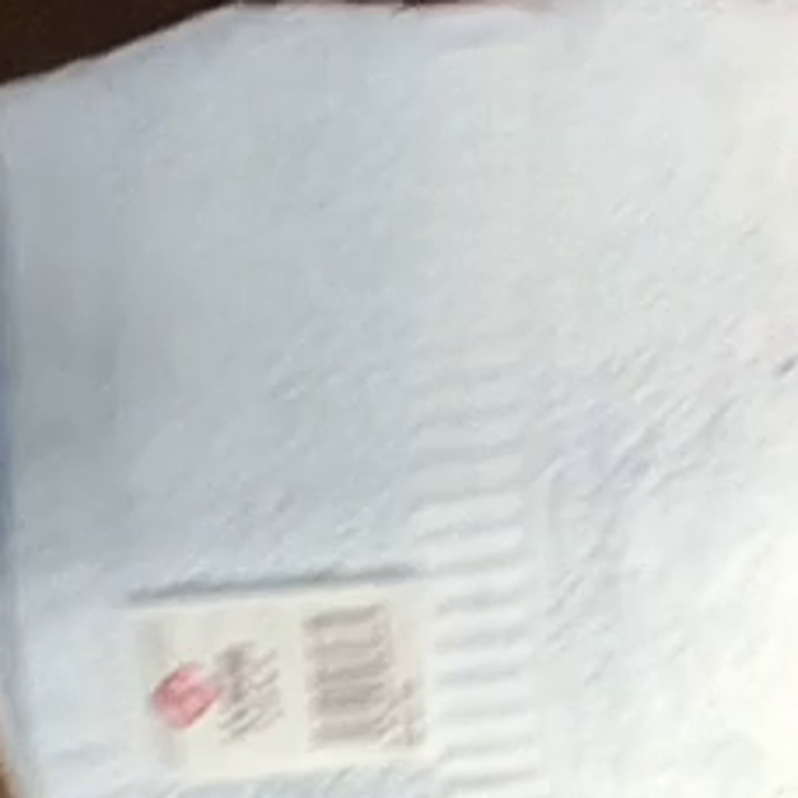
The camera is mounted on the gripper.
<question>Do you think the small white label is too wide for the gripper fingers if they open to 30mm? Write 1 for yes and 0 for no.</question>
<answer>1</answer>
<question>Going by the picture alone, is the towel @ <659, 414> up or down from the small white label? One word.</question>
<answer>up</answer>
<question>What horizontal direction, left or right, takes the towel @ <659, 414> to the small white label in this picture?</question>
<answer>left</answer>
